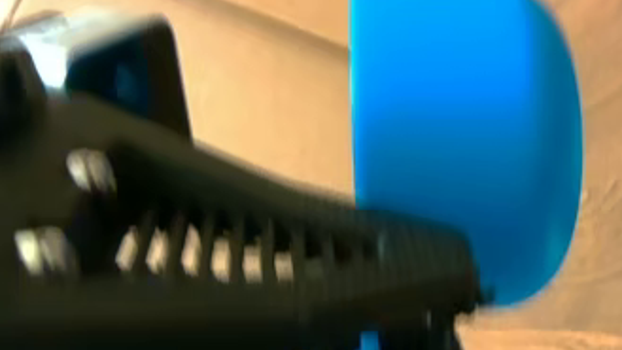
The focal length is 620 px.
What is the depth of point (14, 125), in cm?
9.1
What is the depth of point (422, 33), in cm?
10.9
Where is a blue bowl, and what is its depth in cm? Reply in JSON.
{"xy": [467, 116], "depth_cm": 10.7}
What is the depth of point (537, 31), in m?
0.113
